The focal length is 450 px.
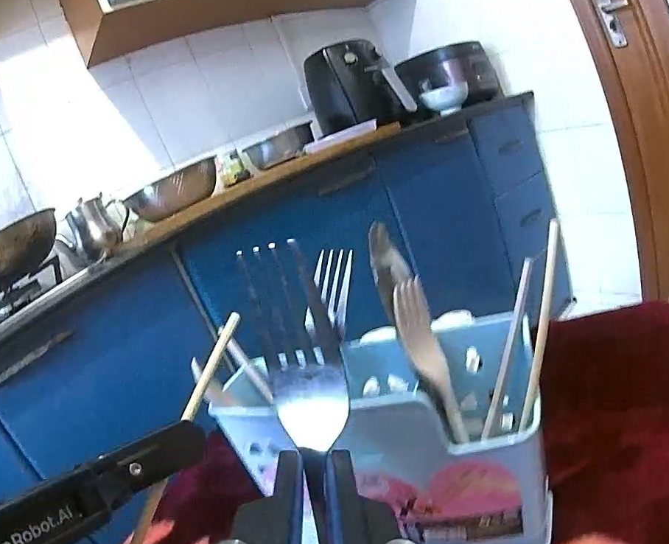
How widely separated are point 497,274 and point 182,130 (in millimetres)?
988

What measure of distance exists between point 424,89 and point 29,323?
1247mm

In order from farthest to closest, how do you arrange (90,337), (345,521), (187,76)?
1. (187,76)
2. (90,337)
3. (345,521)

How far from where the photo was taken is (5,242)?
64.3 centimetres

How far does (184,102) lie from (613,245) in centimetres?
145.5

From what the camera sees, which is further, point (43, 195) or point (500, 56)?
point (500, 56)

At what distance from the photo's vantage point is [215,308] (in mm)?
738

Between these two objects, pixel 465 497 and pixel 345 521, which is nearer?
pixel 345 521

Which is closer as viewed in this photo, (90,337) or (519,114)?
(90,337)

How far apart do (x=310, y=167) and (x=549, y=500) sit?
70.0cm

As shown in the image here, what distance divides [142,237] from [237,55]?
0.926 m

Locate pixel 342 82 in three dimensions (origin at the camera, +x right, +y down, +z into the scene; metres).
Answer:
(0.026, -0.522, 1.167)

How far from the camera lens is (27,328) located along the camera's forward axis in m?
0.551

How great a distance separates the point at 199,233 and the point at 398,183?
475mm

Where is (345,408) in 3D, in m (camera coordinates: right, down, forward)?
(0.003, 0.040, 0.130)

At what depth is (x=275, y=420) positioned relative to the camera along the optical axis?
9.29 inches

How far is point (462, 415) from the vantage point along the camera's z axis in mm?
264

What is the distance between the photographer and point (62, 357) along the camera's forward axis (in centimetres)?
58.4

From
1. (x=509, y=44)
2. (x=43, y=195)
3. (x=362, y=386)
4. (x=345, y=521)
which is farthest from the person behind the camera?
(x=509, y=44)

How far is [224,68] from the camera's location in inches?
50.93

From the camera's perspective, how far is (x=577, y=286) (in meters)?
1.546

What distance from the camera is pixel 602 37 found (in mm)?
1065

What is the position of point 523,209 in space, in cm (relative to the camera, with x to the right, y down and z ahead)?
(59.1, -21.2, 133.3)
